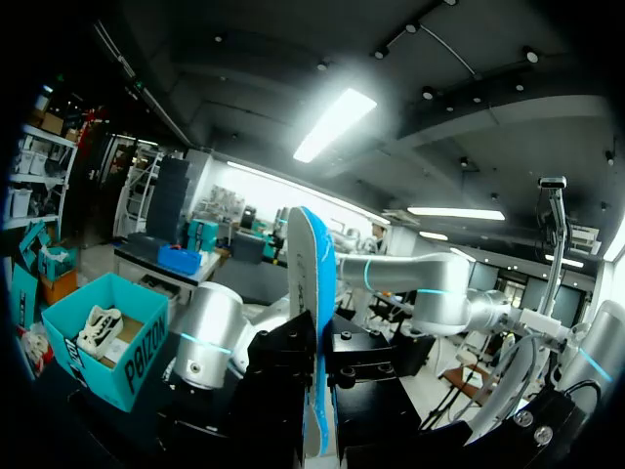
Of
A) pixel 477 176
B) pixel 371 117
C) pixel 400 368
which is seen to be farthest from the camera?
pixel 477 176

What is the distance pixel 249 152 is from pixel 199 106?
2.29 metres

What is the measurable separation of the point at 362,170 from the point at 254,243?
3.97 metres

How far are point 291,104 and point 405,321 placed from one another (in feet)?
12.71

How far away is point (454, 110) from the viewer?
1.62 m

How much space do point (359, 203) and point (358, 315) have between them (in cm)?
473.4

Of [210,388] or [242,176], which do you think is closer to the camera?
[210,388]

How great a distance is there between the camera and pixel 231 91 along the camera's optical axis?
2904 millimetres

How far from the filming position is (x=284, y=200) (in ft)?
21.37

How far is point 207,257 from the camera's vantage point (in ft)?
5.39

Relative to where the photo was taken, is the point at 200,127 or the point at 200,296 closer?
the point at 200,296

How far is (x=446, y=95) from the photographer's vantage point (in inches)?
66.54

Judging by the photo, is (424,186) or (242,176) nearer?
(424,186)

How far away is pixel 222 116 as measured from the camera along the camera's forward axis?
13.423 ft

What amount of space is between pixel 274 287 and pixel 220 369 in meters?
1.37

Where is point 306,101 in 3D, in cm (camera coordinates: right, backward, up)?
(-23.0, -251.2, 207.5)

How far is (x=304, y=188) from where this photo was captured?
6.46m

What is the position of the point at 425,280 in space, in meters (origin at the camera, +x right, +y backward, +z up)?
(0.226, -0.405, -0.085)

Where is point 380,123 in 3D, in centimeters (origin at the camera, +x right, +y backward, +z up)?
(93.2, -279.8, 188.8)

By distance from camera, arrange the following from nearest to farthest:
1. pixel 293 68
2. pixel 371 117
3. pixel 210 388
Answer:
1. pixel 210 388
2. pixel 293 68
3. pixel 371 117

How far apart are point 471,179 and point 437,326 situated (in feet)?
14.48

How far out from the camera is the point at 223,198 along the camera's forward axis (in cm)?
610.3

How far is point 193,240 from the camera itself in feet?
5.53
